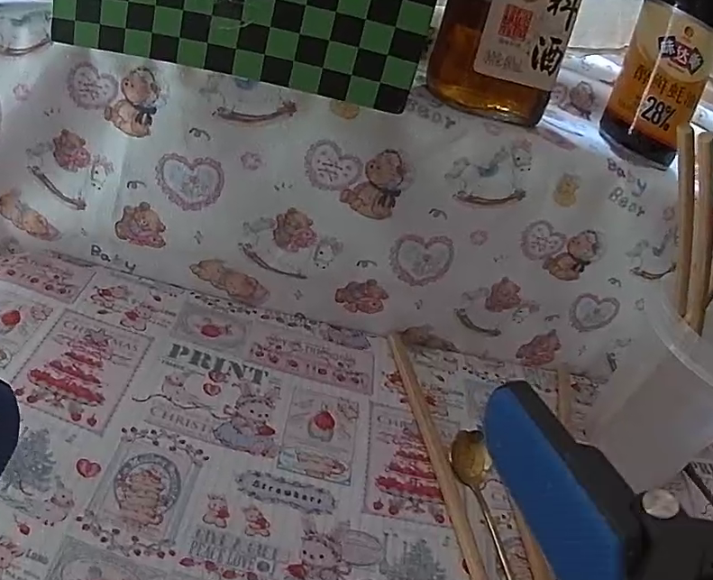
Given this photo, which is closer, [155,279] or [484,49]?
[484,49]

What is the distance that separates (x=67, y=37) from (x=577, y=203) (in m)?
0.284

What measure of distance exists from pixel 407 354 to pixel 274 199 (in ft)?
0.411

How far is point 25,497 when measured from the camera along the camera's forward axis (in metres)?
0.185

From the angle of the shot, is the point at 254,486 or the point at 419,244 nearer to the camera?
the point at 254,486

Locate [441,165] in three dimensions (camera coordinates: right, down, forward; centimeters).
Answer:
(4.5, -6.3, 28.2)

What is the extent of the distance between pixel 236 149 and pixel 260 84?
36 millimetres

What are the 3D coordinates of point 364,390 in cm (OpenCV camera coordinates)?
(0.6, 5.6, 30.8)

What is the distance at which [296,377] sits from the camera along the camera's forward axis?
0.299m

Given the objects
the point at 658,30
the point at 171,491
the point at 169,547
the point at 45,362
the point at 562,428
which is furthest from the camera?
the point at 658,30

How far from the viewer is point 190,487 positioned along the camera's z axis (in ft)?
0.728

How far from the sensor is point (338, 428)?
0.279 metres

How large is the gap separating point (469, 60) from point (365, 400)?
0.187 metres

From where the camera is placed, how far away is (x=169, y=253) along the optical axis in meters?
0.302

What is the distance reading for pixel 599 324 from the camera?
13.83 inches

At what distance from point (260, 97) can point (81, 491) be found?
200mm

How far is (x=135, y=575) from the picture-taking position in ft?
0.589

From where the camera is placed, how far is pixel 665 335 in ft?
0.868

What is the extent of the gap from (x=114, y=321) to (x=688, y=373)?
314mm

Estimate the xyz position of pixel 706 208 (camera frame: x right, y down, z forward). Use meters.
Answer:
(0.153, -0.028, 0.203)

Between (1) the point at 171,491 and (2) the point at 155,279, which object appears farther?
(2) the point at 155,279

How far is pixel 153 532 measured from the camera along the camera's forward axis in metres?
0.198

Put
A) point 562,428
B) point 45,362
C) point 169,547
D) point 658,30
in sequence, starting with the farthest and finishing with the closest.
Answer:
1. point 658,30
2. point 45,362
3. point 169,547
4. point 562,428
